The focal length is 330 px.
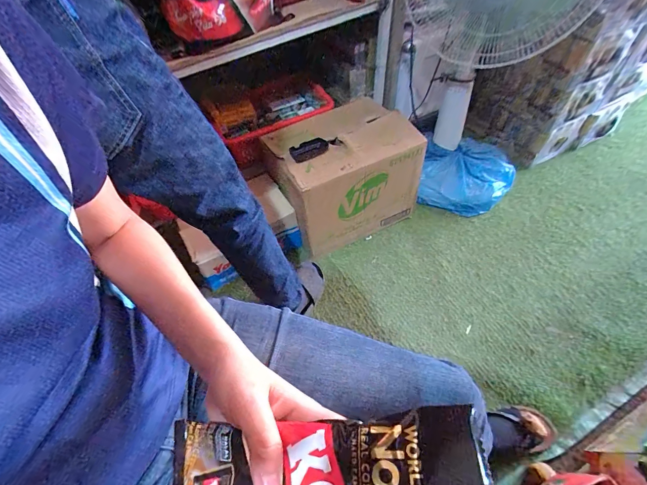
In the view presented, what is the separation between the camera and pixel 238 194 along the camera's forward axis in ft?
1.950

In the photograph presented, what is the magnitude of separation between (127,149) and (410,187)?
2.860 feet

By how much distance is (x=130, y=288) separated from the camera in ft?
1.001

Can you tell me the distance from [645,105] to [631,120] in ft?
0.489

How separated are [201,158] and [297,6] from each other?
0.548 meters

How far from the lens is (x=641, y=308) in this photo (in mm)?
939

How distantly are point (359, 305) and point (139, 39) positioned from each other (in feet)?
2.673

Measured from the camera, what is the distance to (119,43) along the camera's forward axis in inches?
13.38

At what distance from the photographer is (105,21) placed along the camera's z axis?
320 millimetres

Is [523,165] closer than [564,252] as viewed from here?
No

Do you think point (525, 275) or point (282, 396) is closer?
point (282, 396)

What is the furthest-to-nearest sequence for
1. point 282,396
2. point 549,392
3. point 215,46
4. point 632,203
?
point 632,203, point 549,392, point 215,46, point 282,396

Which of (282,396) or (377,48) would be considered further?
(377,48)

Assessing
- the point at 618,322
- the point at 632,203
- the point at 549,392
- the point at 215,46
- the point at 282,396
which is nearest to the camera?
the point at 282,396

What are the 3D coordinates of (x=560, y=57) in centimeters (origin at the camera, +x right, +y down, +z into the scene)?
(66.4, -52.0, 95.3)

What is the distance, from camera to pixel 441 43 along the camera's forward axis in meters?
1.079

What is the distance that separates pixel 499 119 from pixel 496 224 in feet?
1.355

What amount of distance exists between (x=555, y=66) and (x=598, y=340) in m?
0.787

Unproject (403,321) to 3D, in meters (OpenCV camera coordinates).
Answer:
(0.232, 0.232, 0.963)

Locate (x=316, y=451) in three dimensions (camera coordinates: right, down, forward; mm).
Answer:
(-4, 113, 174)

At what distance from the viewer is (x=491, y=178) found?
117.2cm

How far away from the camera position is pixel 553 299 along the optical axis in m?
0.974

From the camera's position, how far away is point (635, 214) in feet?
3.741
